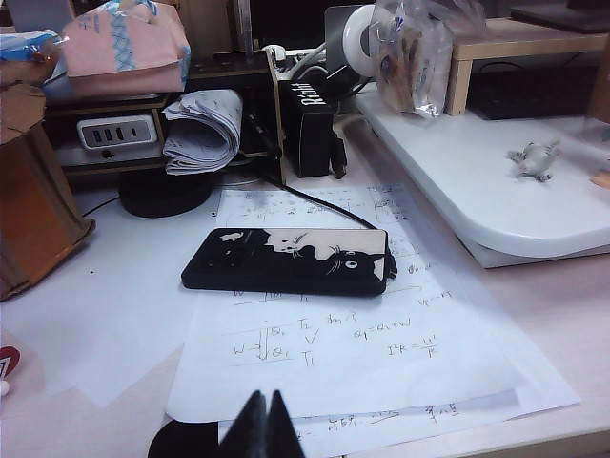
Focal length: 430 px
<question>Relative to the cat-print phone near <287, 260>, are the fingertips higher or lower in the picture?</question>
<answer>In the picture, the fingertips appear lower than the cat-print phone near <287, 260>.</answer>
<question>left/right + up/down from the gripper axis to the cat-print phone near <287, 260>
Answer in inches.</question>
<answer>The gripper should go 0.6 inches to the left and 5.1 inches down.</answer>
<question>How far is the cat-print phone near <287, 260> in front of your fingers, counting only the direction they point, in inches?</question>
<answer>9.0 inches along the approach axis.</answer>
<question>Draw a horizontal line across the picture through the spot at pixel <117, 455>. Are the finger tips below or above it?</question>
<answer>The finger tips appear above the spot at pixel <117, 455> in the picture.</answer>
